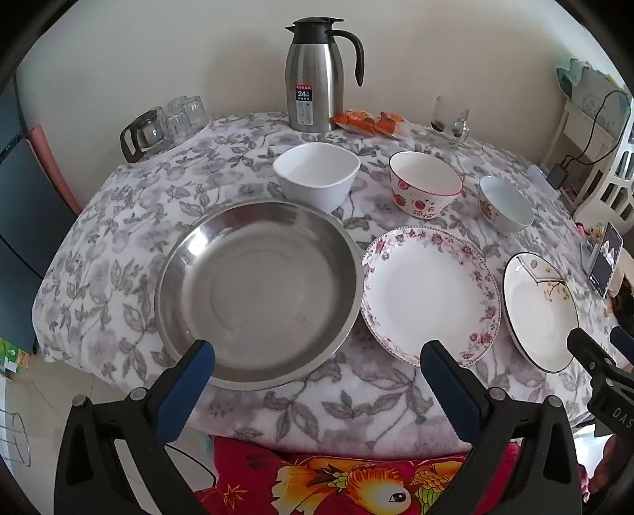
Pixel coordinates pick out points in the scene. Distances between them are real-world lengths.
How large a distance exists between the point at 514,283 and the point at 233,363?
1.240ft

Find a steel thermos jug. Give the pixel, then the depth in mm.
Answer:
[317,79], 376 mm

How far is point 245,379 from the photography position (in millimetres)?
199

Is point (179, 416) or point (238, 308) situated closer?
point (179, 416)

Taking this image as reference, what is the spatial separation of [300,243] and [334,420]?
0.21 metres

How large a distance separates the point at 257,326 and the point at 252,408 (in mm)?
88

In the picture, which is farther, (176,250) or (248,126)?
(248,126)

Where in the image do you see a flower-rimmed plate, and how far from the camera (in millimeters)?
(429, 293), 265 millimeters

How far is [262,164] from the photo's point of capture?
41.1cm

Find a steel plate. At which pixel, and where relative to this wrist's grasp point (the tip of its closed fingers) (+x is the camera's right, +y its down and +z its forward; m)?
(258, 293), offset (-0.066, -0.011, 0.143)

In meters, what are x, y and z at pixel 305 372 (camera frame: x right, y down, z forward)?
(-0.009, 0.085, 0.194)

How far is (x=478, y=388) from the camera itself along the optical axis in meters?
0.06

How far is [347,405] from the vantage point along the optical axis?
0.676 ft

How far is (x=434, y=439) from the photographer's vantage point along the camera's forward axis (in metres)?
0.18

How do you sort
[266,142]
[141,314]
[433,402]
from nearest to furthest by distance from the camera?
[433,402] < [141,314] < [266,142]

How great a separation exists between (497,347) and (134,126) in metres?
0.84

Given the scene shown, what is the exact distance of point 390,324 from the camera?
246 millimetres

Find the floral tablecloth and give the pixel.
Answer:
[119, 245]

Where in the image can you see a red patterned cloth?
(336,483)

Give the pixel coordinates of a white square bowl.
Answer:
(317, 181)

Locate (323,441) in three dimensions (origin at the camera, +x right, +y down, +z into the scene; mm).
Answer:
(7, 155, 185)

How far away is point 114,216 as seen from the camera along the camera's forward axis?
363 millimetres

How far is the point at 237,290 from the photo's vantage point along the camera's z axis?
27.6cm
